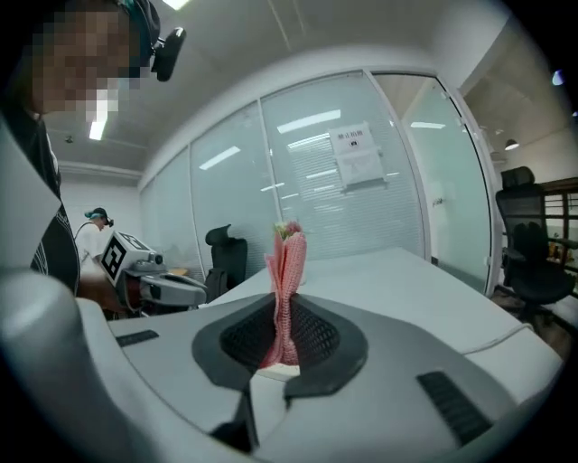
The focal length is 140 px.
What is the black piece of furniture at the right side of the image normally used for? Sitting
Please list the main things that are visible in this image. Gripper, pinkish-red item, white table, office chairs, glass partition, people
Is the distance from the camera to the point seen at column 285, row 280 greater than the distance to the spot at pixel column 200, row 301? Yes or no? no
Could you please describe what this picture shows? A gripper holds a pinkish-red, textured item above a white table in an office with frosted glass partitions, while people wearing headgear are visible on the left.
